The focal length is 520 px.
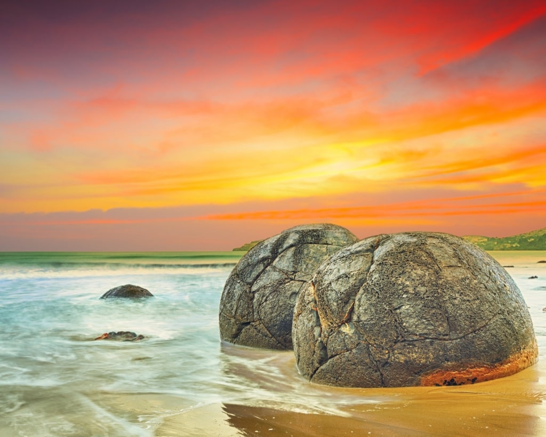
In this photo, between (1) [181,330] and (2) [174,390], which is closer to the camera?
(2) [174,390]

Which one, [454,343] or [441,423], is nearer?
[441,423]

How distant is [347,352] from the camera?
5273 millimetres

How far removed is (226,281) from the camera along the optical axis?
331 inches

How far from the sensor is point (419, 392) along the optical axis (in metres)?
4.90

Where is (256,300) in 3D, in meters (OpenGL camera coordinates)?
(-0.24, -1.21, -7.70)

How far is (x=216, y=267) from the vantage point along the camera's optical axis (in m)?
43.6

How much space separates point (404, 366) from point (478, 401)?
2.38ft

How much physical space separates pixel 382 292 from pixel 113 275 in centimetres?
3222

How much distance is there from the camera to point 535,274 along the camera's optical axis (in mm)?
28062

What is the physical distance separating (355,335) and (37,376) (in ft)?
13.7

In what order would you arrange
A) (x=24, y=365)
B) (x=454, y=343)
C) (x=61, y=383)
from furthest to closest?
(x=24, y=365)
(x=61, y=383)
(x=454, y=343)

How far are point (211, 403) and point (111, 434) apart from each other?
1.15 meters

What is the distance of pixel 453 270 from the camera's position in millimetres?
5344

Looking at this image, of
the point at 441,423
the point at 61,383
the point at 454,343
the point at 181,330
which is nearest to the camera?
the point at 441,423

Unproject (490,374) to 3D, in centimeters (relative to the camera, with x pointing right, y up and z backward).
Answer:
(214, -153, -511)

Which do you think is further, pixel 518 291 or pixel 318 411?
pixel 518 291

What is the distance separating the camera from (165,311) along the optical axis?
45.7ft

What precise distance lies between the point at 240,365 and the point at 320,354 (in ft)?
5.58

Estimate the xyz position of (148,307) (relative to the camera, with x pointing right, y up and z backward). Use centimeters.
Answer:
(-356, -253, -1484)

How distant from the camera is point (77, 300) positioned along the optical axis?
17.1 m

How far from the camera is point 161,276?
106 ft

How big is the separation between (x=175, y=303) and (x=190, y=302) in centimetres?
51
